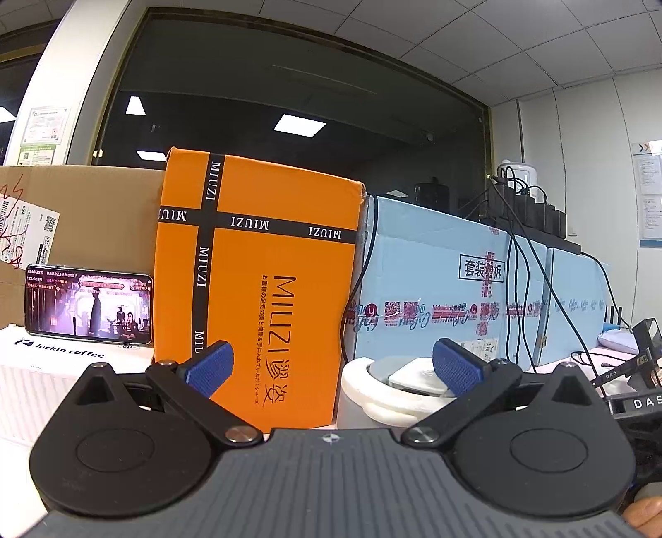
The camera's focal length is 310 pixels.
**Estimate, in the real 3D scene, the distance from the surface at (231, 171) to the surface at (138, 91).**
Roughly 289.2 centimeters.

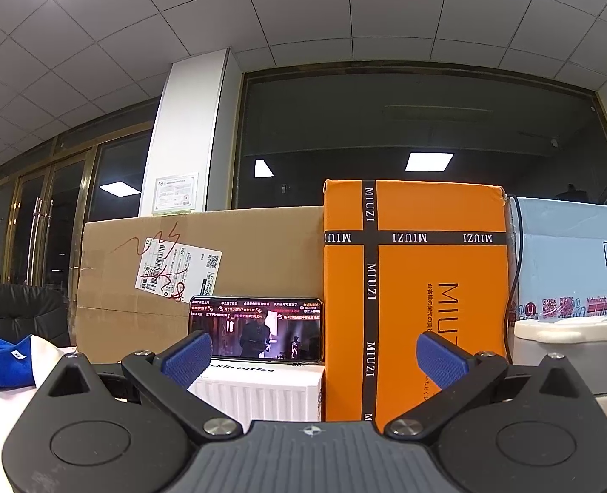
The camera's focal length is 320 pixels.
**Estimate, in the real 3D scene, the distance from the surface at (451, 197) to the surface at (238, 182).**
Roughly 217.6 centimeters.

